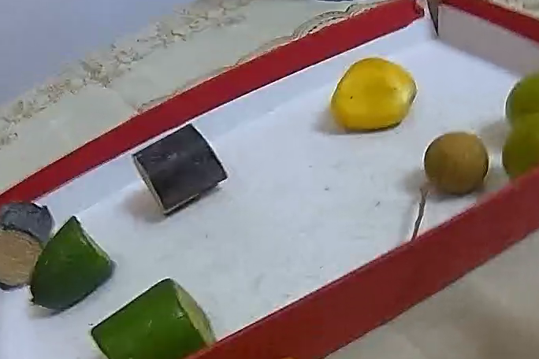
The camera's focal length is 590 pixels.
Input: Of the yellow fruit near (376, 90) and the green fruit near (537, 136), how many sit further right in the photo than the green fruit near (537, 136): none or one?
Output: none
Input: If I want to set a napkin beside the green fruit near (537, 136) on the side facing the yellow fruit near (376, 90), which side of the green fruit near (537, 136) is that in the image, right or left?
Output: left
